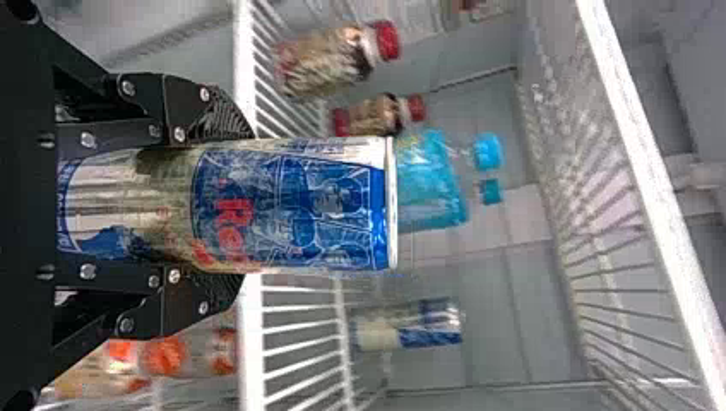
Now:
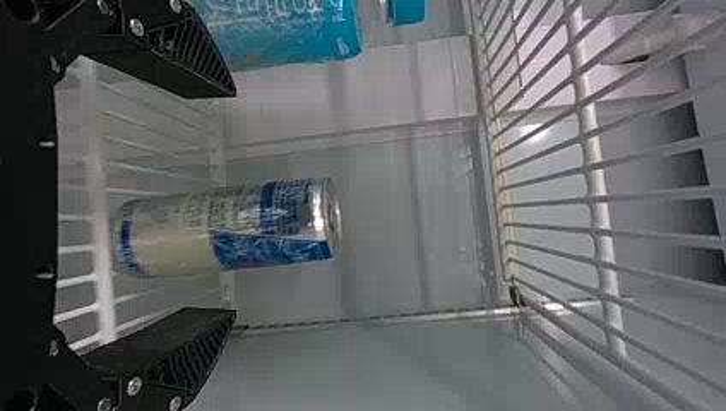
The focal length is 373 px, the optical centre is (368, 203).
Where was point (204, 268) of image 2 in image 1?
[392, 348]
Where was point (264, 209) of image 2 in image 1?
[422, 315]
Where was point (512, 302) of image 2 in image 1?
[593, 377]
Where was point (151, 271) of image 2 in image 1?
[365, 349]
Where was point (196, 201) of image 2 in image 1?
[387, 310]
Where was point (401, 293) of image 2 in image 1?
[509, 369]
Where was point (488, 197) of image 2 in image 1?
[567, 295]
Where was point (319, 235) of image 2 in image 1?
[454, 329]
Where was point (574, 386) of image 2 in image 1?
out of view
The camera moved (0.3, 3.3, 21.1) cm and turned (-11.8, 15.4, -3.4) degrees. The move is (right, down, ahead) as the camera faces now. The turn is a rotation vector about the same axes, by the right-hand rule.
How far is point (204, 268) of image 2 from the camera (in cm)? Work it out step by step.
In image 1: (392, 348)
Lens distortion: small
Without the rotation = (392, 348) rotated by (11.8, -15.4, 3.4) degrees = (286, 265)
Disparity in x = 286 - 204 = 82 px
Pixels from centre = 286 - 368 = -82 px
Depth = (focal length * move right - pixels from centre * move ahead) / disparity = (373 * 0.3 - (-82) * 21.1) / 82 = (111.9 - (-1730.2)) / 82 = 1842.1 / 82 = 22.5 cm
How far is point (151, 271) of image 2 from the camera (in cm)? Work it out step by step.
In image 1: (365, 349)
Lens distortion: small
Without the rotation = (365, 349) rotated by (11.8, -15.4, 3.4) degrees = (258, 266)
Disparity in x = 258 - 151 = 107 px
Pixels from centre = 258 - 368 = -110 px
Depth = (focal length * move right - pixels from centre * move ahead) / disparity = (373 * 0.3 - (-110) * 21.1) / 107 = (111.9 - (-2321)) / 107 = 2432.9 / 107 = 22.7 cm
